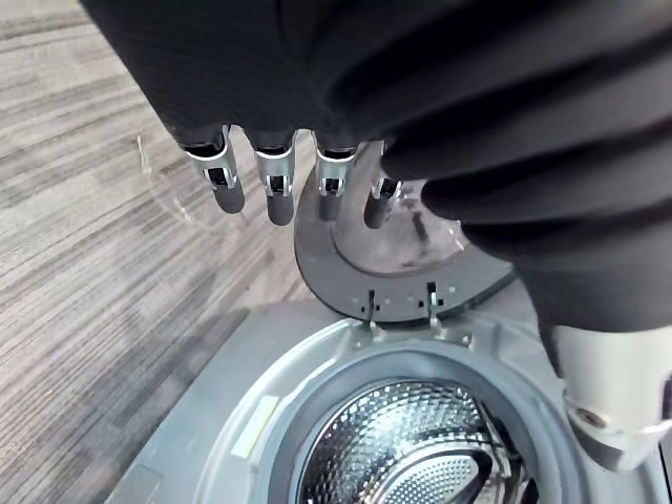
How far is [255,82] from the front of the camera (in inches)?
2.79

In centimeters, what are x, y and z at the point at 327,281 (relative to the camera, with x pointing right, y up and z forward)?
(-2.6, -2.9, 46.3)

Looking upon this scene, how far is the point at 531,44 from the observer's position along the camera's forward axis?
0.137ft

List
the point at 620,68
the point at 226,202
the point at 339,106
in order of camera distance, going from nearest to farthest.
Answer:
1. the point at 620,68
2. the point at 339,106
3. the point at 226,202

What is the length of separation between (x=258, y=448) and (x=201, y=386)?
0.648ft

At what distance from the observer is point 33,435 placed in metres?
0.416

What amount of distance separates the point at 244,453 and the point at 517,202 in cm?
42.9

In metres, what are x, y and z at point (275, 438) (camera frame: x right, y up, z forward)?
(-0.082, -0.209, 0.376)

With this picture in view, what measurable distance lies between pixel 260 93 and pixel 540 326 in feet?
0.304

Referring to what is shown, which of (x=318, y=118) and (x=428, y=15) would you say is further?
(x=318, y=118)

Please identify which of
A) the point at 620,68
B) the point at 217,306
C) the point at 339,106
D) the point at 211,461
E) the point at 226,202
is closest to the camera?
the point at 620,68

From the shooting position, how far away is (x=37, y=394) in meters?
0.425

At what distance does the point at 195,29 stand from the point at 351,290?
0.403 metres

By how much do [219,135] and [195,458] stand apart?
1.427 feet

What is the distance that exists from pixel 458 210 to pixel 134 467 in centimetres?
58.9

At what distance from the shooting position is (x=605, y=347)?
73 millimetres

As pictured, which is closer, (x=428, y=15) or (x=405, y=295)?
(x=428, y=15)

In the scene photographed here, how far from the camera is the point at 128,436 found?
498 mm

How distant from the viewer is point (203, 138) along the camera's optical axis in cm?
10.6

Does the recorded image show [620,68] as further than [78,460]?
No

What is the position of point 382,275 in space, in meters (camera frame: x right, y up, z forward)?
(0.054, -0.019, 0.451)

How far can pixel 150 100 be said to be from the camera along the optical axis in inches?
3.32

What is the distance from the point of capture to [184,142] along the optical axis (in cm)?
10.9
